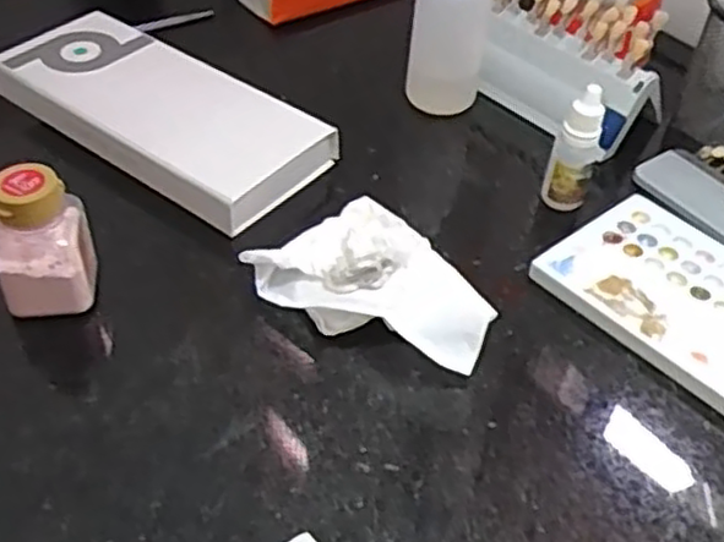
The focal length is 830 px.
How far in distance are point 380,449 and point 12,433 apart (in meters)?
0.16

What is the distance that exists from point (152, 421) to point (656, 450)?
72.4 cm

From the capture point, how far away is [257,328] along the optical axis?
0.41 metres

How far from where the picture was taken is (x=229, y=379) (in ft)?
1.27

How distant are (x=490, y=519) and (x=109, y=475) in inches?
6.31

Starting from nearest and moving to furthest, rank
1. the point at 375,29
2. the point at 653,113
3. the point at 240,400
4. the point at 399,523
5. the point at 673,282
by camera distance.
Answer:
the point at 399,523 < the point at 240,400 < the point at 673,282 < the point at 653,113 < the point at 375,29

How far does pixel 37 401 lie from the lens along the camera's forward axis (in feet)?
1.21

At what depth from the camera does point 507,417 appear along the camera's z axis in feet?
1.25

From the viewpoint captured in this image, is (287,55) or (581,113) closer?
(581,113)

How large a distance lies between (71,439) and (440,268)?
187mm

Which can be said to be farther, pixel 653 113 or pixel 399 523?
pixel 653 113

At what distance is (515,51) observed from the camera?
546 millimetres

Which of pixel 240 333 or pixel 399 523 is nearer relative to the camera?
pixel 399 523

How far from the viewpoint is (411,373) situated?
0.40m

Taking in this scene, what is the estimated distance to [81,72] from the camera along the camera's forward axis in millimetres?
537

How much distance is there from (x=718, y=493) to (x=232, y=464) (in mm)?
210

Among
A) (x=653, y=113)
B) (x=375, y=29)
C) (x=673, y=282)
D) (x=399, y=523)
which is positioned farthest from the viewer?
(x=375, y=29)

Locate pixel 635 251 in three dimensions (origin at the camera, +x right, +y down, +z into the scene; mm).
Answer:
(149, -11, 455)

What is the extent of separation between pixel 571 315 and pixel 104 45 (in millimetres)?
358

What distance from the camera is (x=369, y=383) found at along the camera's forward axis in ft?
1.29

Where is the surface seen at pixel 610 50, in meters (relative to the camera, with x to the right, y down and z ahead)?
(0.157, -0.139, 0.524)

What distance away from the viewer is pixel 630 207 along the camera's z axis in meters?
0.48

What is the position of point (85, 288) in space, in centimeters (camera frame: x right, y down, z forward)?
(-13.7, 0.8, 40.6)
